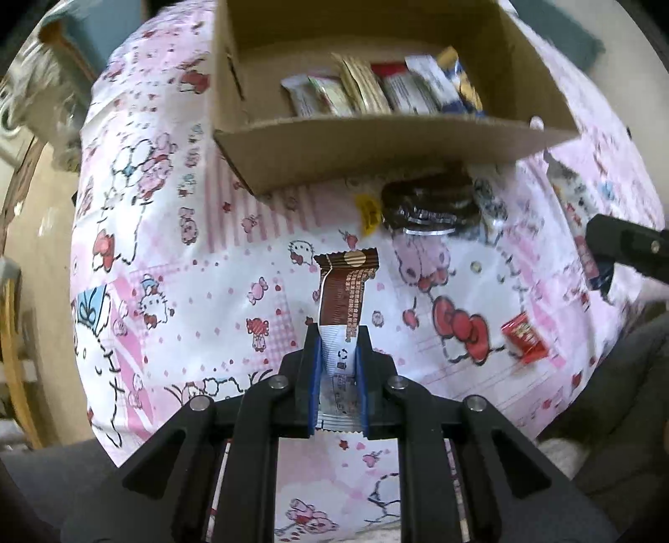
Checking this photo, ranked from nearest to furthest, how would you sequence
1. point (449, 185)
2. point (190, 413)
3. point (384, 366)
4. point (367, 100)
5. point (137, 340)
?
point (190, 413), point (384, 366), point (137, 340), point (367, 100), point (449, 185)

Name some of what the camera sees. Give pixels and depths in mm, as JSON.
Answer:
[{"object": "cardboard box", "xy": [376, 155], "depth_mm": 147}, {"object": "brown-and-white wafer pack", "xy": [345, 293], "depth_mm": 112}, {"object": "pink cartoon-cat tablecloth", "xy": [188, 293], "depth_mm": 153}, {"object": "small red packet", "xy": [523, 338], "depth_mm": 150}, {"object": "dark chocolate-cookie pack", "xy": [429, 201], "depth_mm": 176}]

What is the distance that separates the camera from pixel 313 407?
72 mm

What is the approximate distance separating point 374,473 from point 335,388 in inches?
3.40

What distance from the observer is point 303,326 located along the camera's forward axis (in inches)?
6.09

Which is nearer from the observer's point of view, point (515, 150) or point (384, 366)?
point (384, 366)

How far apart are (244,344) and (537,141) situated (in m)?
0.261

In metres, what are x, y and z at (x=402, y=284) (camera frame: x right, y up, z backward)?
(0.044, -0.011, -0.169)

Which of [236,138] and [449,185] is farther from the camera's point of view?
[449,185]

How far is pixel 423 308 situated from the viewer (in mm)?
165

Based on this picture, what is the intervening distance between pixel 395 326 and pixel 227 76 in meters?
0.185

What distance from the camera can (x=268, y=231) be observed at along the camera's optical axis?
0.561ft

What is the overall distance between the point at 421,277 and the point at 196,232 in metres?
0.161

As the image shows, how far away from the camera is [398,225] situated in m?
0.174

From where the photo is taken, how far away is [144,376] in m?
0.132

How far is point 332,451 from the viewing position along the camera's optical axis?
0.129 metres

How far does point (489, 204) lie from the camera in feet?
0.631

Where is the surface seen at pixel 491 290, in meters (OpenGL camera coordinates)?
(0.118, -0.018, -0.172)
